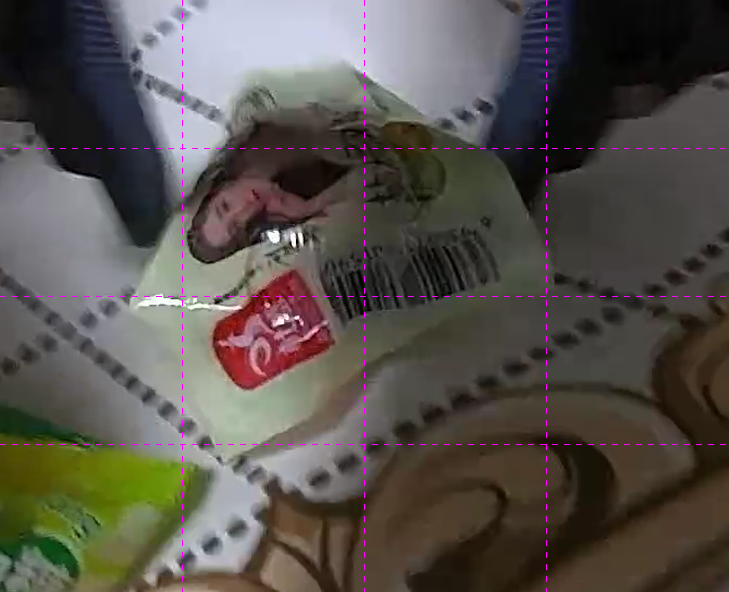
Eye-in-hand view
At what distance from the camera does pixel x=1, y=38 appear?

Around 69 mm.

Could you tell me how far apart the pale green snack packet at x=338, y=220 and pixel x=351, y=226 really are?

Around 2 mm.

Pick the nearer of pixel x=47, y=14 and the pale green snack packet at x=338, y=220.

Pixel x=47, y=14.

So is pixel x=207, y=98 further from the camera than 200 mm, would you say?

No.

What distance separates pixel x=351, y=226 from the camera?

Around 93 mm.

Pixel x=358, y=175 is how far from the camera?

Around 98 mm.

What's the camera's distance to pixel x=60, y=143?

Around 89 mm.

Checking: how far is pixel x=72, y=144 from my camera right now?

Around 89 mm.

